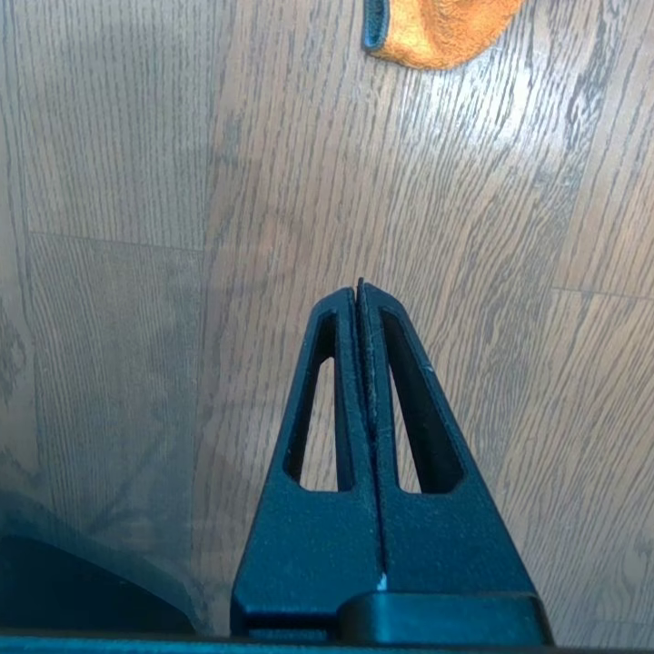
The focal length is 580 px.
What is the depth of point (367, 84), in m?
0.38
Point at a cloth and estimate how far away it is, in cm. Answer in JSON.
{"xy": [421, 33], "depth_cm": 35.2}
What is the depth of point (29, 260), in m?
0.43
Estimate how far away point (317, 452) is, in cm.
47.8
